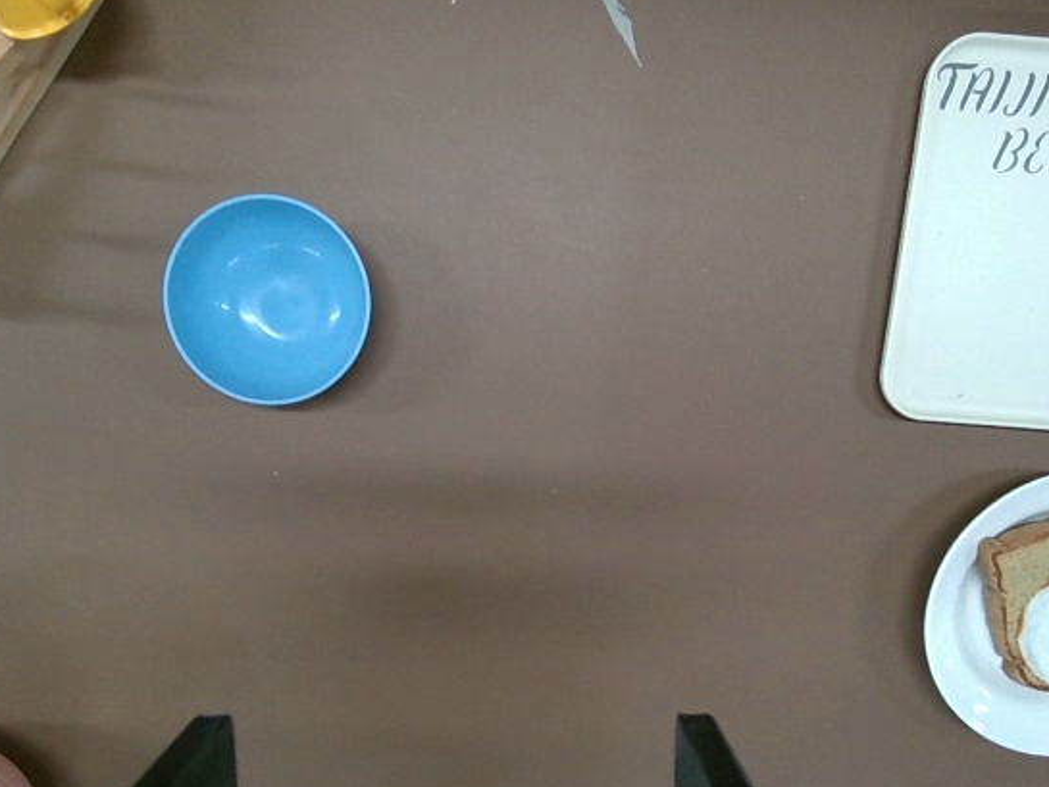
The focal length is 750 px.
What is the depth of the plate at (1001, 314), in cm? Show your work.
Physical size ≈ 26.5 cm
Opposite edges: (995, 424), (1023, 38)
Size in the image = √((1023 − 995)² + (424 − 38)²) = 387 px
Distance from the camera = focal length × physical size / size in the image = 750 × 26.5 / 387 = 51.4 cm
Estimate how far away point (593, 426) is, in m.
0.547
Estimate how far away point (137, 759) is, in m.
0.586
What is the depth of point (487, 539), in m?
0.560
